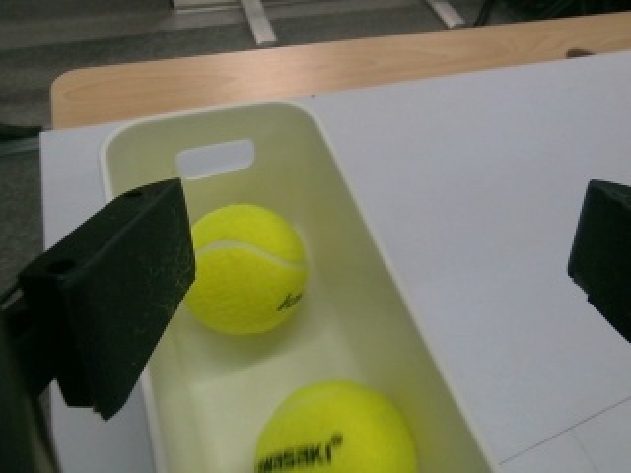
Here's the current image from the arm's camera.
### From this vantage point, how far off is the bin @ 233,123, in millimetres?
223 millimetres

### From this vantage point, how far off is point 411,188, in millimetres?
316 millimetres

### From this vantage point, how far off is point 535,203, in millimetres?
315 millimetres

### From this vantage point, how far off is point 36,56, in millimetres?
1434 millimetres

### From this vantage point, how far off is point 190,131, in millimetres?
221 millimetres

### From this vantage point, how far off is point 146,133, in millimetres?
213 millimetres

